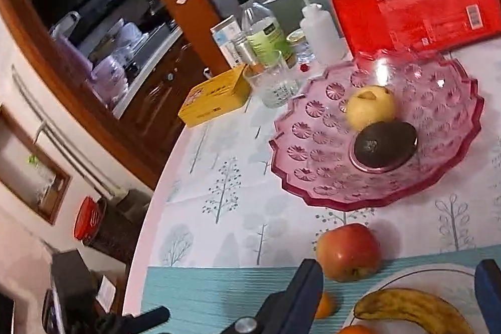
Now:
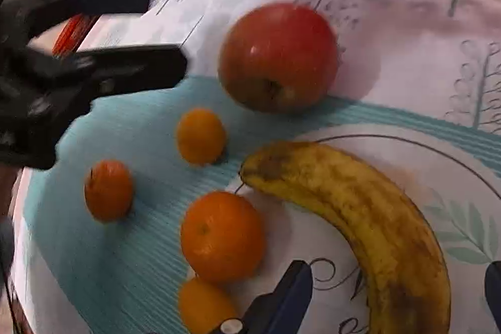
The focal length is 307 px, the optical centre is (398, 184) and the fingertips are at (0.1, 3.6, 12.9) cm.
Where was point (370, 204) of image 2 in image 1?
[423, 306]
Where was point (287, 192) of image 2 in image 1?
[383, 315]
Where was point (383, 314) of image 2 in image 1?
out of view
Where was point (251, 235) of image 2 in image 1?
out of view
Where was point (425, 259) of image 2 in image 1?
[454, 319]
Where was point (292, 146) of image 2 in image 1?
[376, 294]
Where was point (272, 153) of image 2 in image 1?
[369, 301]
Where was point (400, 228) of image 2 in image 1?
[439, 311]
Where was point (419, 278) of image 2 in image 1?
[455, 327]
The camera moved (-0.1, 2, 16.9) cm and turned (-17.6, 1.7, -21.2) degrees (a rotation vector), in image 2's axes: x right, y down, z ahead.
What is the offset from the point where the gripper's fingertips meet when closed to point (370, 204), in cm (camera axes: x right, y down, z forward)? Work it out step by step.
In image 1: (423, 306)
Lens distortion: too large to triangulate
Estimated depth ~ 12.5 cm
Right of the camera = (x - centre x) * depth / focal length = (370 - 398) * 12.5 / 307 = -1.1 cm
Down from the camera = (y - centre y) * depth / focal length = (204 - 184) * 12.5 / 307 = 0.8 cm
Offset = (right, down, depth) - fingertips = (-1.1, 0.8, 12.5) - (0.1, 3.6, 12.9) = (-1.2, -2.8, -0.4) cm
Would closing now pinch that exact spot? no
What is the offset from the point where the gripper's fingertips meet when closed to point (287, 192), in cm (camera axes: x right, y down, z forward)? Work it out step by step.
In image 1: (383, 315)
Lens distortion: small
With the camera's turn undone = (383, 315) rotated by (17.6, -1.7, 21.2) degrees = (349, 201)
Shift in x = 349 - 287 = 62 px
Pixels from centre = 349 - 398 = -49 px
Depth = (focal length * move right - pixels from centre * move ahead) / shift = (307 * (-0.1) - (-49) * 16.9) / 62 = (-30.7 - (-828.1)) / 62 = 797.4 / 62 = 12.9 cm
Right of the camera ~ -4.9 cm
Down from the camera ~ 0.4 cm
Offset = (right, down, depth) - fingertips = (-4.9, 0.4, 12.9) - (0.1, 3.6, 12.9) = (-5.0, -3.2, 0.0) cm
Would closing now pinch that exact spot? no
